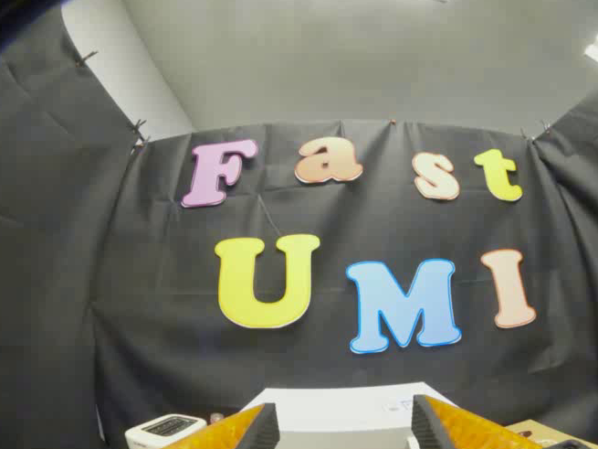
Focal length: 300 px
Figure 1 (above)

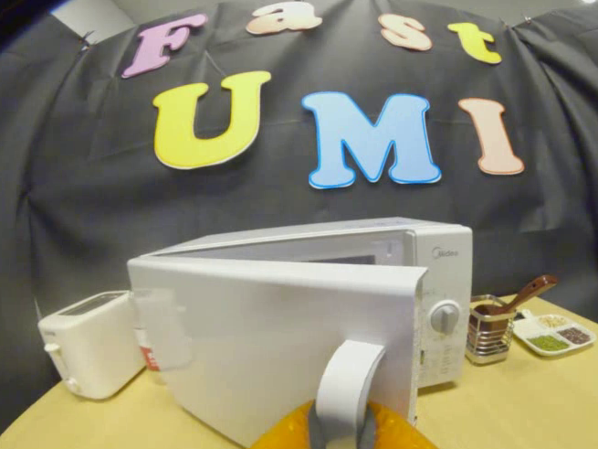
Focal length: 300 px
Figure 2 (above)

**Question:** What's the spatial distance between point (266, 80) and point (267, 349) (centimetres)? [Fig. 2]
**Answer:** Approximately 84.4 cm.

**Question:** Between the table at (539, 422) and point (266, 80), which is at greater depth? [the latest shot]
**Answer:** Point (266, 80) sits farther back.

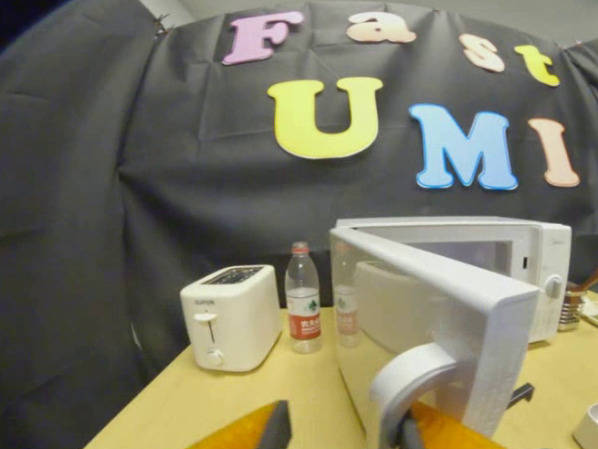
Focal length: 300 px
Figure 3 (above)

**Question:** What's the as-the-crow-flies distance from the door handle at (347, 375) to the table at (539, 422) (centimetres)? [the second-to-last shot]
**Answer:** That's roughly 37.2 cm.

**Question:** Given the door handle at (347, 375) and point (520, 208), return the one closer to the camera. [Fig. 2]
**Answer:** The door handle at (347, 375) is closest.

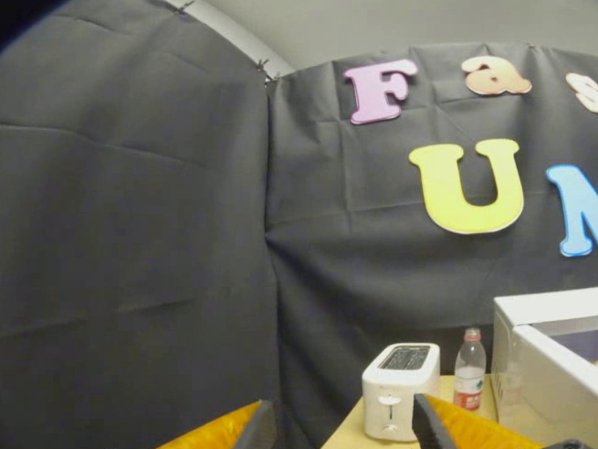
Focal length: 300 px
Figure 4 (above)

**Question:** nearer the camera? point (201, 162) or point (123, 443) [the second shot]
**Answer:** Point (123, 443) is closest.

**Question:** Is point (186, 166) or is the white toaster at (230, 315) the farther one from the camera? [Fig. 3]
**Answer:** Point (186, 166) is further.

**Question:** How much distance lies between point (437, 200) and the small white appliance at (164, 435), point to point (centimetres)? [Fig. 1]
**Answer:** My estimate is 123.1 cm.

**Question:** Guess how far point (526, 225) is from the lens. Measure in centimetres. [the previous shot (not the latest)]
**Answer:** Its depth is about 39.6 cm.

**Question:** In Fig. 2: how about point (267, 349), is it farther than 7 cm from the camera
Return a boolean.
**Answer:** true

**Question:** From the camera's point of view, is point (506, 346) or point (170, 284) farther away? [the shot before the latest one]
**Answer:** Point (170, 284) is more distant.

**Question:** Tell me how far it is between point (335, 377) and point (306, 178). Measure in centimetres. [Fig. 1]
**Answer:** Roughly 82.4 cm.

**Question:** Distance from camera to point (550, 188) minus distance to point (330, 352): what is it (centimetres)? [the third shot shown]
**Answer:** It's 23.2 cm farther away.

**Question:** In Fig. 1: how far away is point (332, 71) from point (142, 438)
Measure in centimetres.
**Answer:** The distance is about 285.5 cm.

